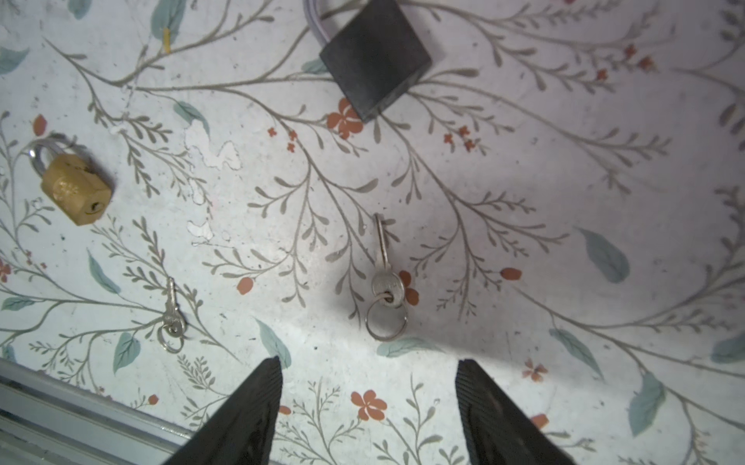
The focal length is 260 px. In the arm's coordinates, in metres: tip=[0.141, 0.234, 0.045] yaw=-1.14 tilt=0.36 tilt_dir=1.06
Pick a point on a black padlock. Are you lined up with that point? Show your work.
Black padlock: pixel (376, 59)
Where the gripper would land: (381, 326)
Gap right in the image ≈ 0.000 m
Gap up in the image ≈ 0.105 m
Image right, in the arm's axes = (cos(yaw), sin(yaw)) = (cos(-1.14), sin(-1.14)) = (0.418, -0.909)
Image up, in the arm's axes = (-sin(yaw), cos(yaw)) = (0.909, 0.418)
Move = gap right · image right + gap up · image up = 0.000 · (0.418, -0.909) + 0.105 · (0.909, 0.418) = (0.095, 0.044) m
Goal = tip + move = (0.141, 0.234) + (0.095, 0.044) = (0.236, 0.278) m
Length of the move = √(0.095² + 0.044²) = 0.105 m
Lined up (within 0.02 m)? 0.105 ≥ 0.02, so no
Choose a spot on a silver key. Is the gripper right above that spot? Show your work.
Silver key: pixel (386, 281)
Where the gripper would land: (381, 326)
Gap right in the image ≈ 0.002 m
Gap up in the image ≈ 0.021 m
Image right, in the arm's axes = (cos(yaw), sin(yaw)) = (cos(-1.14), sin(-1.14)) = (0.418, -0.909)
Image up, in the arm's axes = (-sin(yaw), cos(yaw)) = (0.909, 0.418)
Move = gap right · image right + gap up · image up = 0.002 · (0.418, -0.909) + 0.021 · (0.909, 0.418) = (0.020, 0.007) m
Goal = tip + move = (0.141, 0.234) + (0.020, 0.007) = (0.161, 0.241) m
Length of the move = √(0.020² + 0.007²) = 0.021 m
Lined up (within 0.02 m)? 0.021 ≥ 0.02, so no
